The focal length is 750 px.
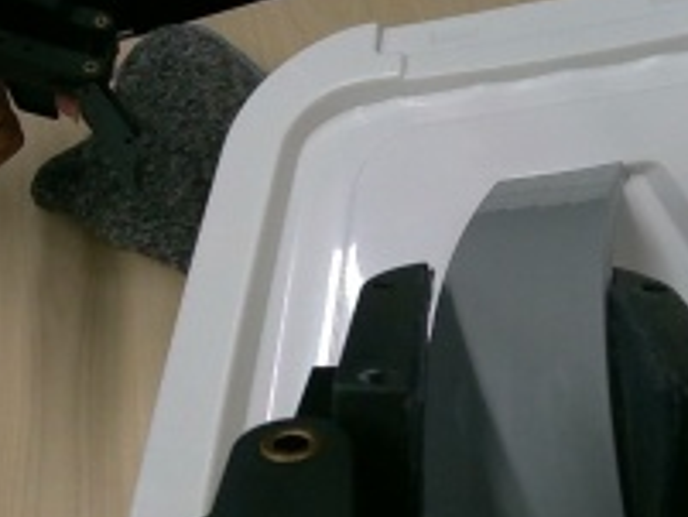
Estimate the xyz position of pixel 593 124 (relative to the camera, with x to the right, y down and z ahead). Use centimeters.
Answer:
(5.7, -3.0, 16.3)

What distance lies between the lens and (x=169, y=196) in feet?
1.24

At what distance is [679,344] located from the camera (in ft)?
0.24

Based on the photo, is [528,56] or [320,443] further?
[528,56]

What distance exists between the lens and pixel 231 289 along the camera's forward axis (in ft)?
0.54

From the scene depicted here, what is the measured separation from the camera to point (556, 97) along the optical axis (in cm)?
17.1

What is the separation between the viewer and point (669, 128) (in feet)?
0.51

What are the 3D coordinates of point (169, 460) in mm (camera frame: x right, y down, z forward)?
(-31, 36, 137)

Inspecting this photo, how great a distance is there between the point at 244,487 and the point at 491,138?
0.12 meters

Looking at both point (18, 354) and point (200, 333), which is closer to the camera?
point (200, 333)

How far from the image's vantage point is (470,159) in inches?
6.57

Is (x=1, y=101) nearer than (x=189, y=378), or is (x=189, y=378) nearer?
(x=189, y=378)

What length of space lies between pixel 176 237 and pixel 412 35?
0.22 metres

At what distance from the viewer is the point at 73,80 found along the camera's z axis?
0.31 m

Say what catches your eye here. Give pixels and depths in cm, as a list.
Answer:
- grey handle (535, 374): 7.8 cm

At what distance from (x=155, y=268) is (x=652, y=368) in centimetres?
35.0

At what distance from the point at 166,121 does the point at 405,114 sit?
245mm

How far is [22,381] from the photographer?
1.231 ft
